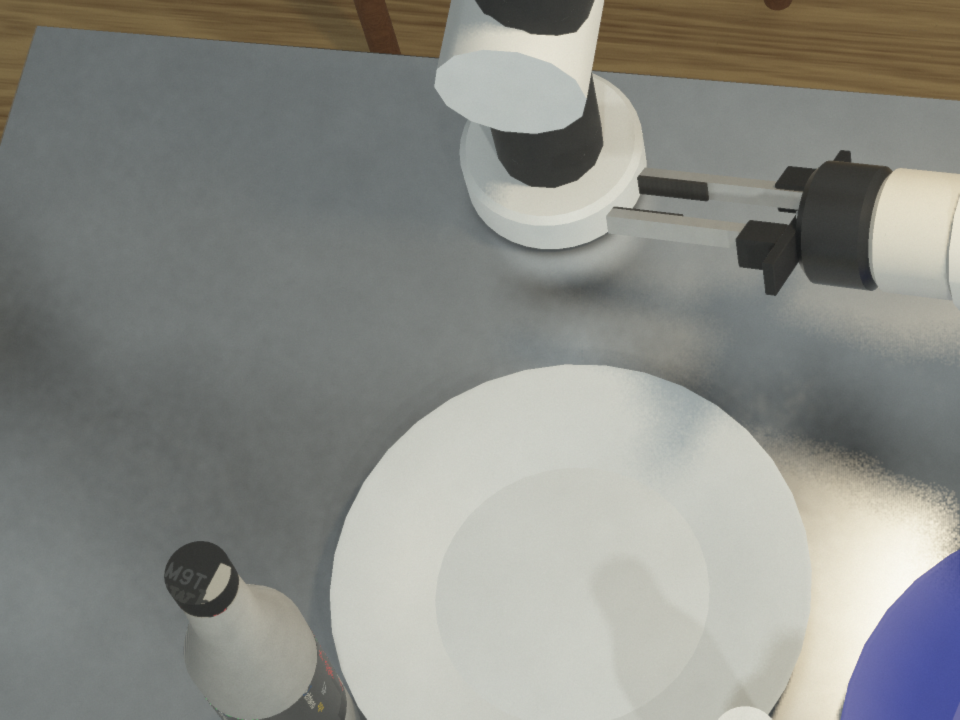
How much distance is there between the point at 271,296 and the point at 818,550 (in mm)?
347

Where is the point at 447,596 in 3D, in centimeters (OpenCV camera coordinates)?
(-1.7, 12.6, 129.2)

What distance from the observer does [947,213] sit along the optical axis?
3.766 feet

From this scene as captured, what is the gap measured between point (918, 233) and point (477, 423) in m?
0.285

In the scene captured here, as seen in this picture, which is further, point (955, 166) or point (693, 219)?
point (955, 166)

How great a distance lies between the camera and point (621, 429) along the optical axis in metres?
1.313

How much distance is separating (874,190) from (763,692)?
10.24 inches

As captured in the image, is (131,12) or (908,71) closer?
(908,71)

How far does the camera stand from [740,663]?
124.4cm

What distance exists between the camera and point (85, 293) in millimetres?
1412

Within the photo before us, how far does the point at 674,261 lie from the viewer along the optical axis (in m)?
1.366

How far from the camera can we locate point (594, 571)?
4.222 ft

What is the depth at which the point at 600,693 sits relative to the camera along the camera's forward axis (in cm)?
125.7

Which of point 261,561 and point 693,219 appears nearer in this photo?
point 693,219

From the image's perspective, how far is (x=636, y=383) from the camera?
131.4 cm

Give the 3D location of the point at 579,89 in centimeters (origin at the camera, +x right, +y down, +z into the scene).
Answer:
(5.0, -13.7, 123.4)

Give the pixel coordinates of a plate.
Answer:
[571,558]

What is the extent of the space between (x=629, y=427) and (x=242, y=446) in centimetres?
21.7
